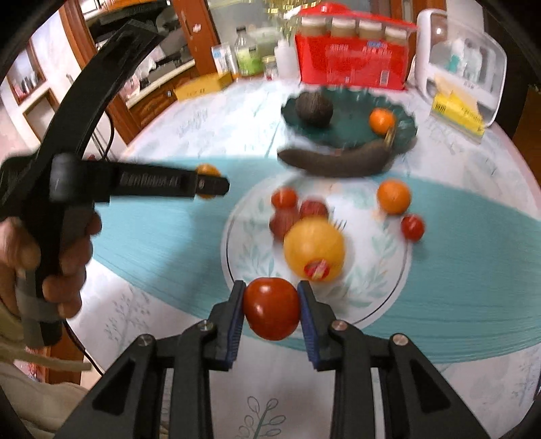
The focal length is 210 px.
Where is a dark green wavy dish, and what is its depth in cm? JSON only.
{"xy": [352, 133], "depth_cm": 27.9}
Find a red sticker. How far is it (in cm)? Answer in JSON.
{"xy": [316, 270], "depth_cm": 15.1}
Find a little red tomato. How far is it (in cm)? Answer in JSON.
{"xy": [413, 227], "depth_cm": 16.9}
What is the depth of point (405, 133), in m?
0.249
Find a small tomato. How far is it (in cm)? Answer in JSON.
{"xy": [284, 198], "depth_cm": 21.2}
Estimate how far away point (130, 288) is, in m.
0.212
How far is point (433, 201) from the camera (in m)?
0.199
